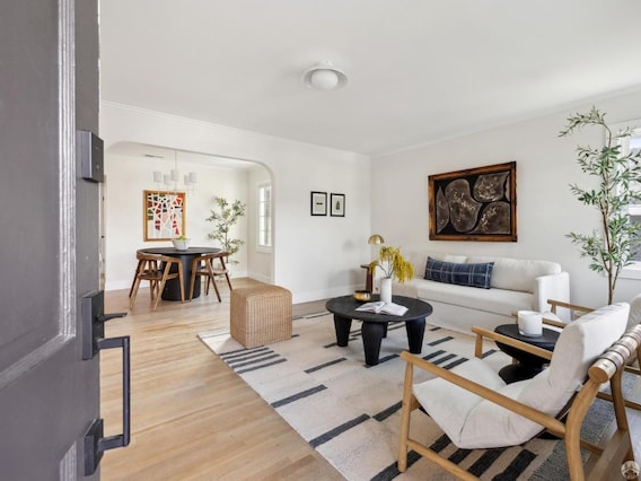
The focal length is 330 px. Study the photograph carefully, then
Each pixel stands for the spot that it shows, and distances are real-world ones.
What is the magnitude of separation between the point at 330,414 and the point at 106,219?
587cm

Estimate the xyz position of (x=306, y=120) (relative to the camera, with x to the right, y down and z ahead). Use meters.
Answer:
(-0.17, -1.47, 4.06)

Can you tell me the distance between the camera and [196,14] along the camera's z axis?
6.99 ft

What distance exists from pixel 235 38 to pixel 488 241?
11.9 ft

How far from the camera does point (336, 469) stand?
5.24 feet

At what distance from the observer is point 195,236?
7023 mm

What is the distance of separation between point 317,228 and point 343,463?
3.88 meters

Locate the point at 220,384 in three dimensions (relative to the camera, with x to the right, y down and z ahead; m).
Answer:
(-0.73, 1.06, 2.46)

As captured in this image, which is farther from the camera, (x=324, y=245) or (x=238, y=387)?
(x=324, y=245)

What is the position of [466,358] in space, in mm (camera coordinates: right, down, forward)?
(1283, 1033, 2832)

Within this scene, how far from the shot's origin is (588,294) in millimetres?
3339

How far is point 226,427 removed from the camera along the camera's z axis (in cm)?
196

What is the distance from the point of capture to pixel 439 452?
1.69 m

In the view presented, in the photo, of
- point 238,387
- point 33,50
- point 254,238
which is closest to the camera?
point 33,50

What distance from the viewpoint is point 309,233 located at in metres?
5.19

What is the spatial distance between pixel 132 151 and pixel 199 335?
4.02 meters

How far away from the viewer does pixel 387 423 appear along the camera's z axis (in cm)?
193

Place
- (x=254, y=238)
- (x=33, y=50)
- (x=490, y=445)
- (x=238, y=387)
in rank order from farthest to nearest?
(x=254, y=238) > (x=238, y=387) > (x=490, y=445) > (x=33, y=50)

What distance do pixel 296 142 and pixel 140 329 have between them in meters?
3.19

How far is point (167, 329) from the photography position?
3780mm

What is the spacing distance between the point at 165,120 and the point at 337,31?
2.51m

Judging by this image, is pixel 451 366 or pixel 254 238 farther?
pixel 254 238

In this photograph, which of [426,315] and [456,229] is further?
[456,229]
